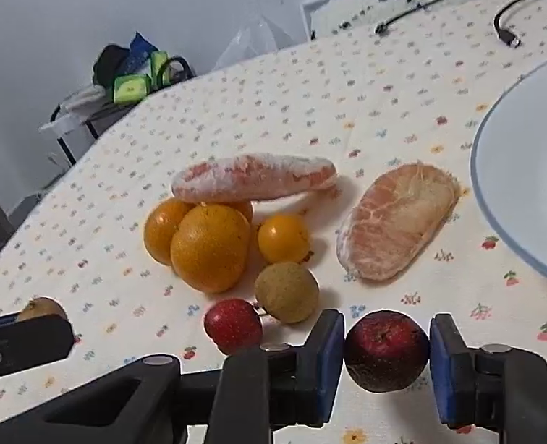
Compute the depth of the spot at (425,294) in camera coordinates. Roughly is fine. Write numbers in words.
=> Two hundred six millimetres
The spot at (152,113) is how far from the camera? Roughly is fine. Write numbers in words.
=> Five hundred eighty-one millimetres
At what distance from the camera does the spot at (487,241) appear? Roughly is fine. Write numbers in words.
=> Two hundred twelve millimetres
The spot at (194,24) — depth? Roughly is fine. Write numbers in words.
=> One thousand eight hundred ninety-one millimetres
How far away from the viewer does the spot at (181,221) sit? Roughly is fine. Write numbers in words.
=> Two hundred eighty millimetres
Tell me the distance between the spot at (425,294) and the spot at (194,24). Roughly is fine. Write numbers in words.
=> One thousand eight hundred seventy-seven millimetres
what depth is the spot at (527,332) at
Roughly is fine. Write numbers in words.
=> One hundred sixty-nine millimetres
